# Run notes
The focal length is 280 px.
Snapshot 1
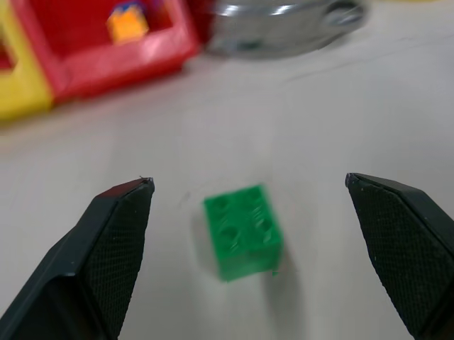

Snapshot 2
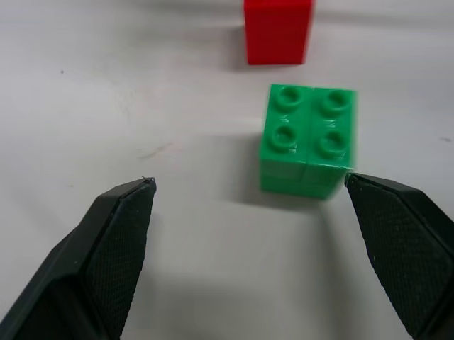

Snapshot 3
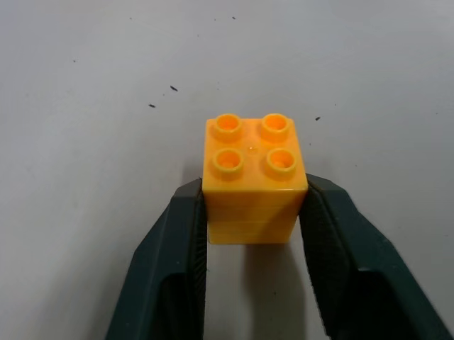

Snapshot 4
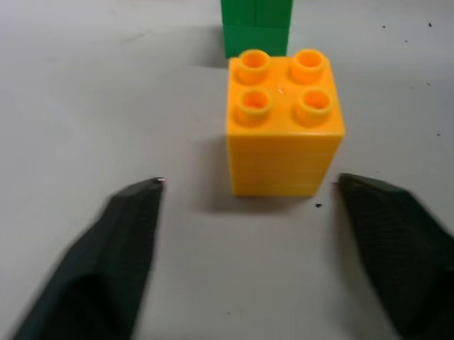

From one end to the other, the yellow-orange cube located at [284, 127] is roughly 48 mm.
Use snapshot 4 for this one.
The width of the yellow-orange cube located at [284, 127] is 33 mm.
